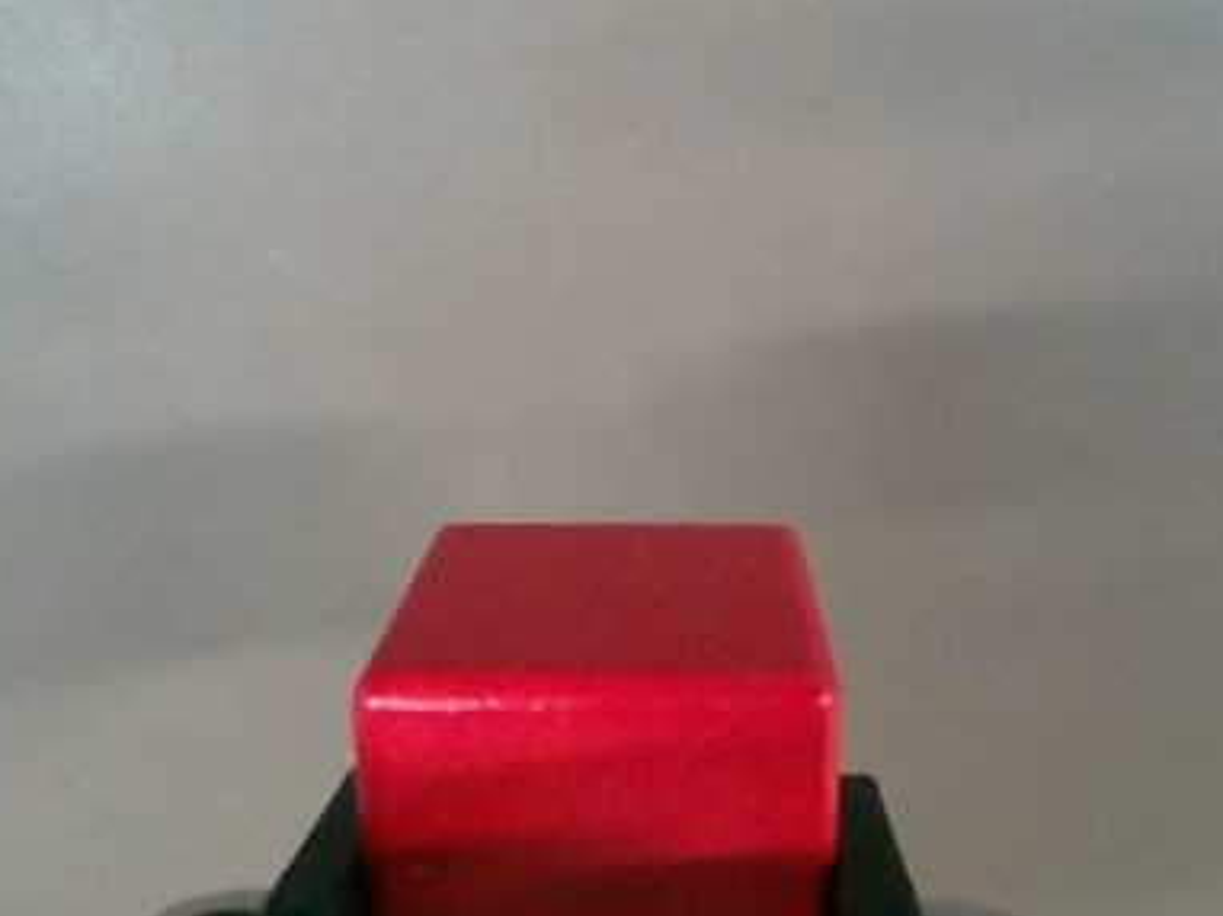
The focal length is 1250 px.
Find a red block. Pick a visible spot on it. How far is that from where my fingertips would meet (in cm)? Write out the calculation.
Where the fingertips would meet: pixel (610, 886), depth ≈ 16.4 cm
Red block: pixel (597, 706), depth ≈ 12.9 cm
Forward = object depth - fingertip depth = 12.9 - 16.4 = -3.5 cm
Right of the fingertips ≈ 0.1 cm
Down from the fingertips ≈ -3.2 cm
Total distance = sqrt(forward^2 + right^2 + down^2) = sqrt((-3.5)^2 + 0.1^2 + (-3.2)^2) = 4.7 cm
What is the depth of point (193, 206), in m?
0.295
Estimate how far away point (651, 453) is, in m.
0.320
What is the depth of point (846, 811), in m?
0.147
